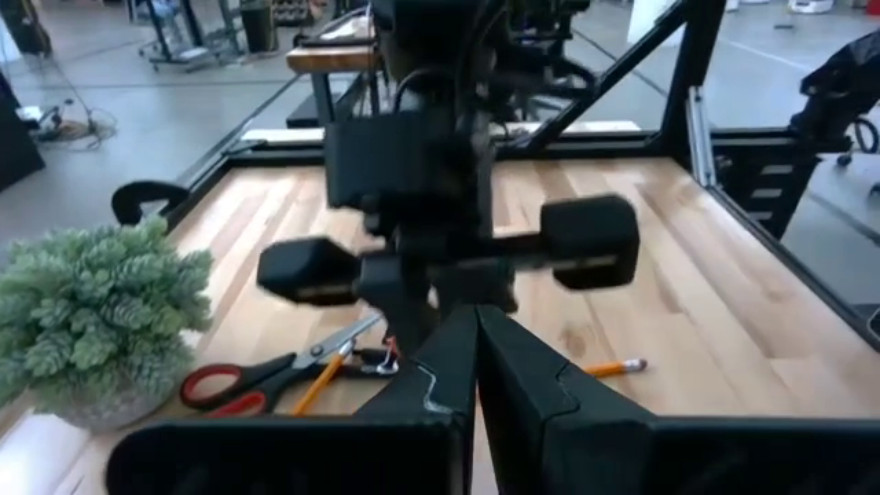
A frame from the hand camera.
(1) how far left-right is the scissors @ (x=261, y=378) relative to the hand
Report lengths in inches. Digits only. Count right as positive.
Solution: -6.1
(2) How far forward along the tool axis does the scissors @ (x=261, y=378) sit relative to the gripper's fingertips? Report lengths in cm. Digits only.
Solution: 19.9
